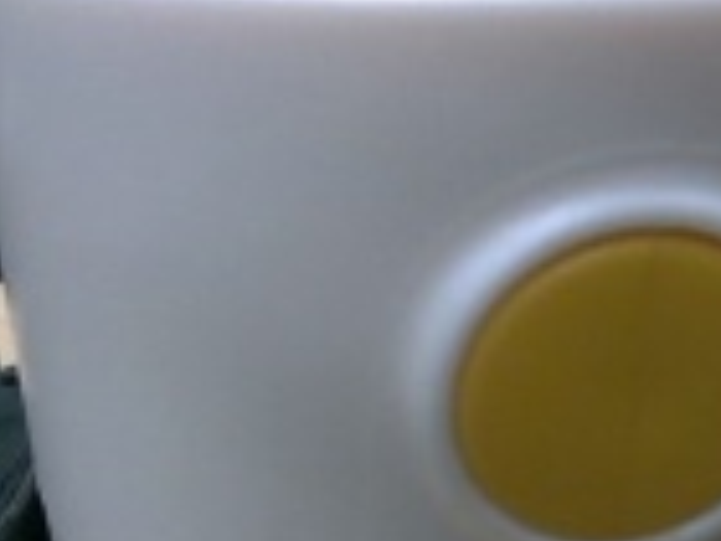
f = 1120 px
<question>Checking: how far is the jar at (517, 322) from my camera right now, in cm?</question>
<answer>Approximately 4.1 cm.</answer>
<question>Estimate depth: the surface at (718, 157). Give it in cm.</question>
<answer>4.0 cm.</answer>
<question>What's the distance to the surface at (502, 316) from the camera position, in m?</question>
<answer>It's 0.041 m away.</answer>
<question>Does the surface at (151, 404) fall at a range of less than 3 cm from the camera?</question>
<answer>No.</answer>
